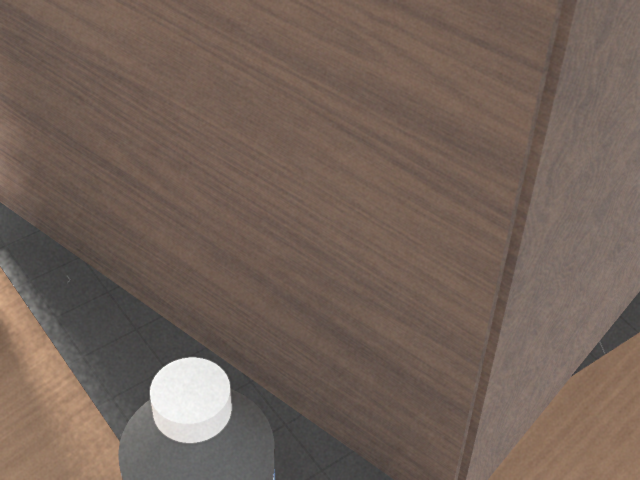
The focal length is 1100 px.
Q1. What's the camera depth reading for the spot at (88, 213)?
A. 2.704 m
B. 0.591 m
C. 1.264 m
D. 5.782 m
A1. B

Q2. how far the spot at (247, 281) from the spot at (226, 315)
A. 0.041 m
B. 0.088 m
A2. A

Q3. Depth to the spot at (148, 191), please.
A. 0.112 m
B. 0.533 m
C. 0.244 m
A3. B

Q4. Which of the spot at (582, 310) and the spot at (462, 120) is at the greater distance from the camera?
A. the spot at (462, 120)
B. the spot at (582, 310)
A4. B

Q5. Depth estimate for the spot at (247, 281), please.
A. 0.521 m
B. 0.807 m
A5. A

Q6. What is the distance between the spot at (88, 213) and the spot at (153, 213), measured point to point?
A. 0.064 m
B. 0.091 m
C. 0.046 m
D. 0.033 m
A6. A

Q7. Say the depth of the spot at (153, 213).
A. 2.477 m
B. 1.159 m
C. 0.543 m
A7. C

